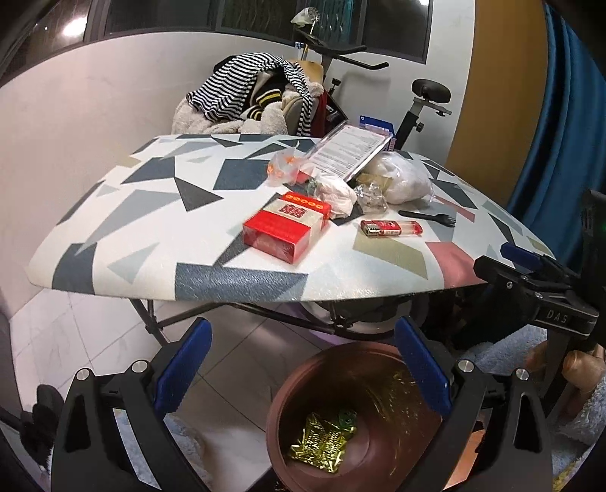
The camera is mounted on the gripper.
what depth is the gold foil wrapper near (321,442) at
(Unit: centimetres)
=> 36 centimetres.
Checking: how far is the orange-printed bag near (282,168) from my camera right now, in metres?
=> 0.32 metres.
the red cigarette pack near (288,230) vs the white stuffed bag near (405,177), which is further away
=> The white stuffed bag.
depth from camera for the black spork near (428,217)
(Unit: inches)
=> 12 inches.
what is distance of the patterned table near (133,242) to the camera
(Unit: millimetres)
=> 206 millimetres.
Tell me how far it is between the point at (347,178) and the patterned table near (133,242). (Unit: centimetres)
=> 28 centimetres.
